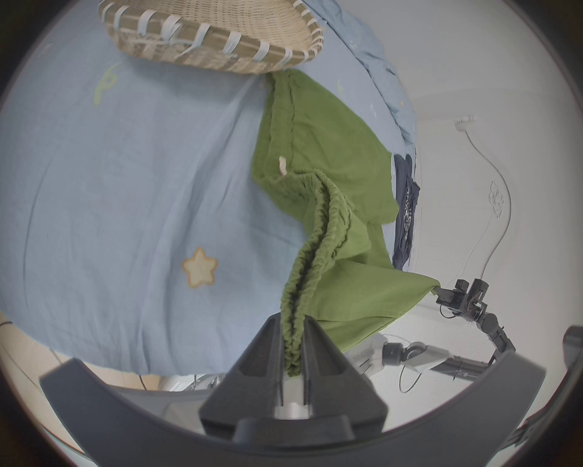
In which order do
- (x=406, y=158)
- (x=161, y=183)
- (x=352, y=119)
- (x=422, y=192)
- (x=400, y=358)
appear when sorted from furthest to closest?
(x=422, y=192) > (x=406, y=158) > (x=400, y=358) > (x=352, y=119) > (x=161, y=183)

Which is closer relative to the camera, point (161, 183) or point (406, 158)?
point (161, 183)

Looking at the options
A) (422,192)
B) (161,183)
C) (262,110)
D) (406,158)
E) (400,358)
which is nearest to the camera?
(161,183)

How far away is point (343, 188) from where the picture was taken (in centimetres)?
24.0

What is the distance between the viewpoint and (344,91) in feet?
0.924

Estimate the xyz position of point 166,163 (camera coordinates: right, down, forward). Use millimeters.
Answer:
(-109, -61, 108)

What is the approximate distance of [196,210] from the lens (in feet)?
0.428

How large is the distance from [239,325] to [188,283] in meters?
0.077

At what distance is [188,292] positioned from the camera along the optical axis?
128 mm

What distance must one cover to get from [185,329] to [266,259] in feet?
0.383

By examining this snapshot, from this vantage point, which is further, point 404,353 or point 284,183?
point 404,353

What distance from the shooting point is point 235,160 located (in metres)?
0.150

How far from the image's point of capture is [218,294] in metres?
0.148

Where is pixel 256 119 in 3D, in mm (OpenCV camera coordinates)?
(-41, -133, 158)

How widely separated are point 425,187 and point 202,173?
1251 mm

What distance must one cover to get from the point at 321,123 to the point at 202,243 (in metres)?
0.223

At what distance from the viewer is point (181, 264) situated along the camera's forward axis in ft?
0.408

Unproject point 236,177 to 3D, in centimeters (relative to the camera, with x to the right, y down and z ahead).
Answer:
(-5.7, -5.8, 15.4)

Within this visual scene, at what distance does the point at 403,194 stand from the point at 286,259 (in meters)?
0.681

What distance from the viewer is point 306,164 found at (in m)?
0.177

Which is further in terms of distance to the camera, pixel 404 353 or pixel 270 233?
pixel 404 353

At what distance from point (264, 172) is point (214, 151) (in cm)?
5.6

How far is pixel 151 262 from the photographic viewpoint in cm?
10.6
